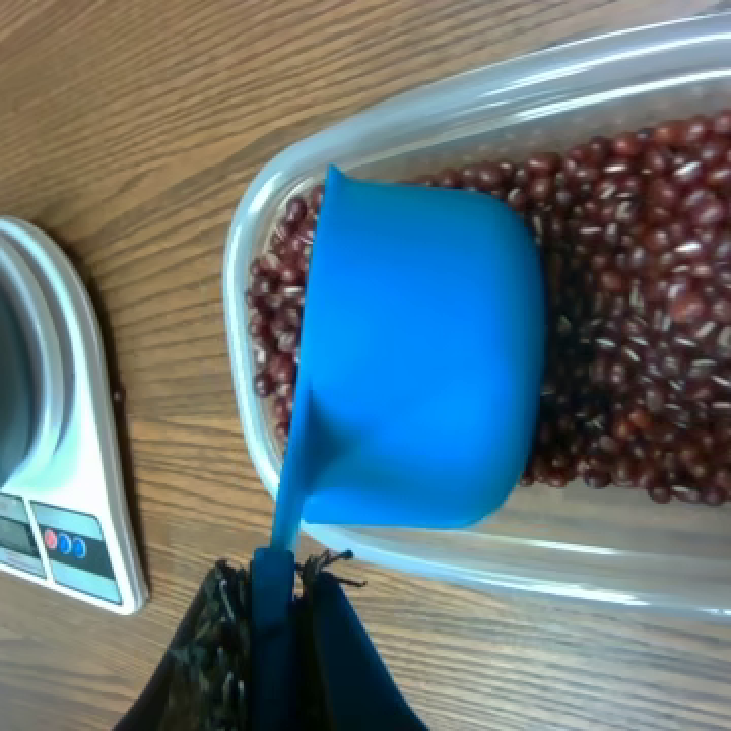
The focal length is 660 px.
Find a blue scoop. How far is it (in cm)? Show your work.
Pixel: (415, 405)
Opposite edges: (301, 358), (536, 391)
Apparent size = sqrt((536 - 301)^2 + (391 - 358)^2) = 237 px
Actual size: about 4.4 cm
Distance = focal length * actual size / apparent size = 660 * 4.4 / 237 = 12.3 cm
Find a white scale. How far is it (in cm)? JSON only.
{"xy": [55, 528], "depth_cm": 37.5}
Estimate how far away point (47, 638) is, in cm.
44.1
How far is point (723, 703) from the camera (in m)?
0.197
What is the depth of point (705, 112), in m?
0.138
